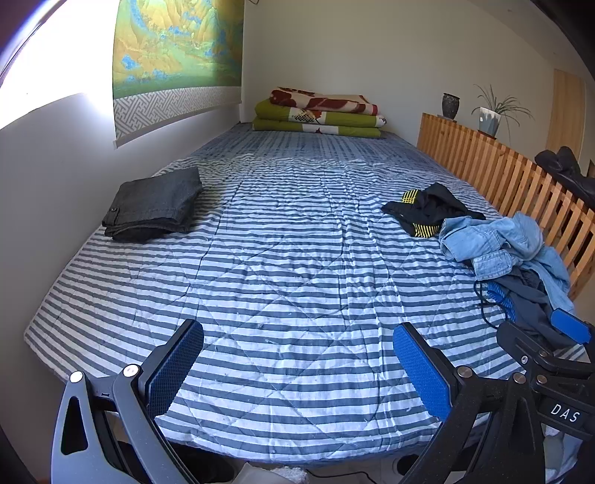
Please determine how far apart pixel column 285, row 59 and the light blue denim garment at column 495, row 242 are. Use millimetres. 1873 mm
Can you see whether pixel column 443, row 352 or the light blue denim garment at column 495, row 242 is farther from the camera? the light blue denim garment at column 495, row 242
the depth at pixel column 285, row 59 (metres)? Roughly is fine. 1.32 m
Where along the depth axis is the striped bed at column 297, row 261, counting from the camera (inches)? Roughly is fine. 16 in
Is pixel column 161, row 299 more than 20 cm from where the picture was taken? yes
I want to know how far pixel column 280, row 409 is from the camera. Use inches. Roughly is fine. 9 in
